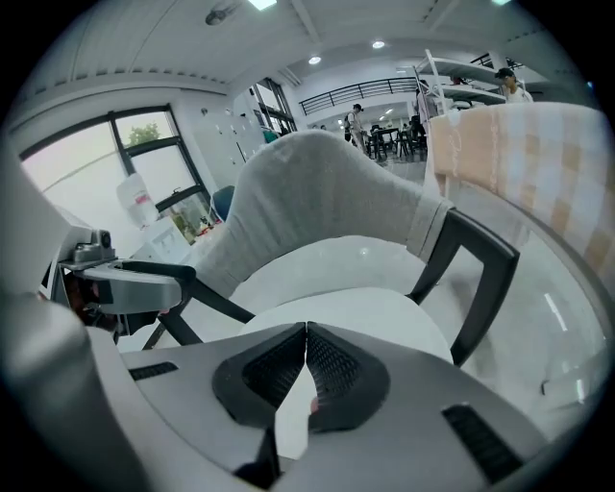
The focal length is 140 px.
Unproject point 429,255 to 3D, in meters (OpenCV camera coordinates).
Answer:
(0.202, 0.008, 0.203)

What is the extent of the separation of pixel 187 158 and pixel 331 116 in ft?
13.823

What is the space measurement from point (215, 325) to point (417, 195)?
1.154 m

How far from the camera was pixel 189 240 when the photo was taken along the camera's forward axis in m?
1.741

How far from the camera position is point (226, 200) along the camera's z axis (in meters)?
1.415

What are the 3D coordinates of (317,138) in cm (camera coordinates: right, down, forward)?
(2.0, -23.6, 26.3)

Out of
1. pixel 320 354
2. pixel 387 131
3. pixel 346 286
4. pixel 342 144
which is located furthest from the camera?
pixel 387 131

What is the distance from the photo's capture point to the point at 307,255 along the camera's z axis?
1300 millimetres

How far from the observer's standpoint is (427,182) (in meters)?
0.448

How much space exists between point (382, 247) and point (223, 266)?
106.3 cm

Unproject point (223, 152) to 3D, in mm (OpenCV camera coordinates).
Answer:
(-1080, -1254, 1490)

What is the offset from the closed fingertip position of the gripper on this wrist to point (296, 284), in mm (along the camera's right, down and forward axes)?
(-80, 199, 939)

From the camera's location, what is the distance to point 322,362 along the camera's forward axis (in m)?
0.085

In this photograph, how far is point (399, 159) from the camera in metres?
2.349

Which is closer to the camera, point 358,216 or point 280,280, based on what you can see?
point 358,216

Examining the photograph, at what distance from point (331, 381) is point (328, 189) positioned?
0.319 m

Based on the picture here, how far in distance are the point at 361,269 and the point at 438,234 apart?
820 millimetres

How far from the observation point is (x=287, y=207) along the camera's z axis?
13.61 inches

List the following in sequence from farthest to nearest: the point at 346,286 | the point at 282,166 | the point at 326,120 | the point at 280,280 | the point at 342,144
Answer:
the point at 326,120 → the point at 280,280 → the point at 346,286 → the point at 282,166 → the point at 342,144

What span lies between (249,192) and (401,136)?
13.789ft

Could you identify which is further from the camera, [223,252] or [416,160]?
[416,160]

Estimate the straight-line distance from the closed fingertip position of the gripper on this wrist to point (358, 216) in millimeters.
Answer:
260

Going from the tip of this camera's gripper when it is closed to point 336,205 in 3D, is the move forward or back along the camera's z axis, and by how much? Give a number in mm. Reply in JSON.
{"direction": "forward", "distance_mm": 207}

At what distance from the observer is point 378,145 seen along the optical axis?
295.6cm

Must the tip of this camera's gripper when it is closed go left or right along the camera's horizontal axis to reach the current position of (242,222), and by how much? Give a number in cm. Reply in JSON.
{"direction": "left", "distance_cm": 15.3}

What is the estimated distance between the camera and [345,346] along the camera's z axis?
0.074 m
